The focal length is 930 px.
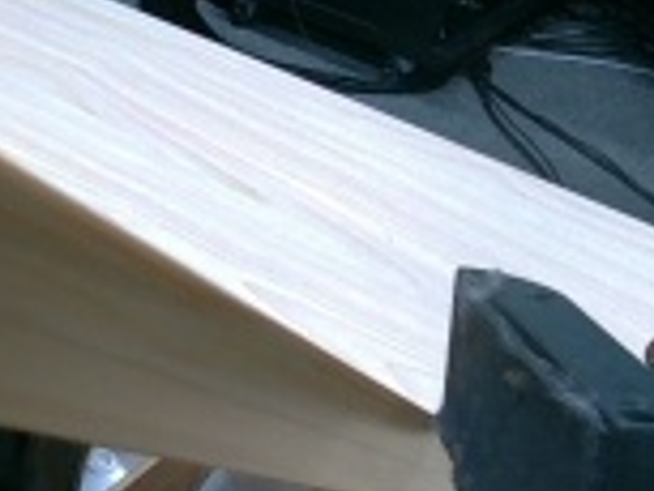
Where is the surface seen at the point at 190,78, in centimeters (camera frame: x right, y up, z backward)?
(-8.2, 9.9, -54.9)

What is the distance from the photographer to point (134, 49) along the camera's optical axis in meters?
0.572

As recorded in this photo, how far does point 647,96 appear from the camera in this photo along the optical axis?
204.7cm

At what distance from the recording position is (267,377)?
0.269ft

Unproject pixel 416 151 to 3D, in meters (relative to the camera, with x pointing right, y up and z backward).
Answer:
(0.046, 0.050, -0.515)

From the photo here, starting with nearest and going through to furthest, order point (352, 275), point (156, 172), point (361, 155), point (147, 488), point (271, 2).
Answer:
1. point (147, 488)
2. point (352, 275)
3. point (156, 172)
4. point (361, 155)
5. point (271, 2)

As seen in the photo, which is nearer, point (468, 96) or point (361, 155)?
point (361, 155)

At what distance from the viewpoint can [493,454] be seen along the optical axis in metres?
0.091

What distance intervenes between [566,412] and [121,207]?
38.2 cm

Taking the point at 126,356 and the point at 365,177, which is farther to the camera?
the point at 365,177

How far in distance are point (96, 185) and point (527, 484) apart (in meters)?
0.392

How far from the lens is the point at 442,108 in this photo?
1.882 metres

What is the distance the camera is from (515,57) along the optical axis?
2.124 meters

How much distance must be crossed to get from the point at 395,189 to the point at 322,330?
4.61 inches

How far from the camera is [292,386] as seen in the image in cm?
8.7

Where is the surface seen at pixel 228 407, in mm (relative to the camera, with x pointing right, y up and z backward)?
(-9, -14, -79)

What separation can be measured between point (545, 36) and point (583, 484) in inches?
88.10

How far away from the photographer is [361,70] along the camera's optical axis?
184.4 centimetres

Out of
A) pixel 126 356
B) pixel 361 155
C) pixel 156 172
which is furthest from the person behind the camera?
pixel 361 155

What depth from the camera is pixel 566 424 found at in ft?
0.253

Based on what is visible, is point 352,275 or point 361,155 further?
point 361,155

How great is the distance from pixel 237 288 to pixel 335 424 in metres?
0.307
